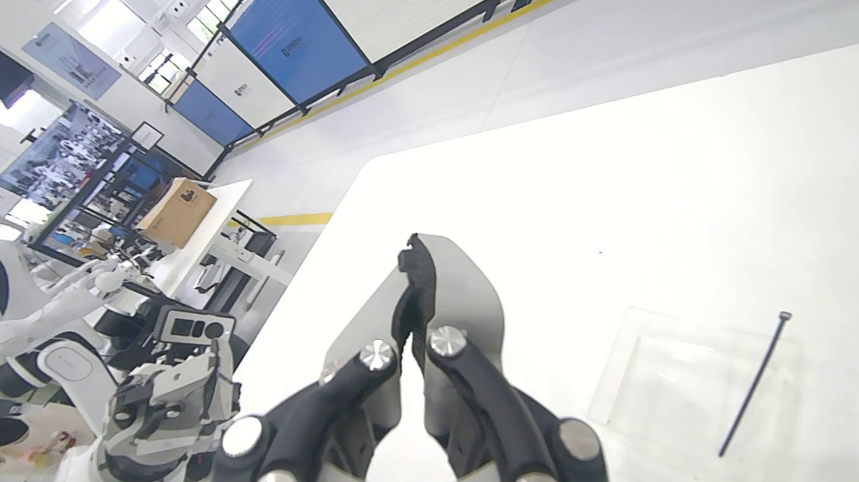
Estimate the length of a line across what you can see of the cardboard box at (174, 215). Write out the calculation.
Real size ~ 32.2 cm
Edge pixels: (157, 240), (197, 185)
Size in the image = sqrt((197 - 157)**2 + (240 - 185)**2) = 68 px
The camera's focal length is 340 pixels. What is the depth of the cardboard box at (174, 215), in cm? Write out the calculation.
Depth = focal length * real size / size in the image = 340 * 32.2 / 68 = 161.0 cm
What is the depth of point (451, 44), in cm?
253.6
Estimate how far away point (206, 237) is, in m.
1.572
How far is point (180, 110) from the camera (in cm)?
437.6
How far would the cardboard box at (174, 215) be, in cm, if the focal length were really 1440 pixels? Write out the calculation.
Depth = focal length * real size / size in the image = 1440 * 32.2 / 68 = 681.9 cm
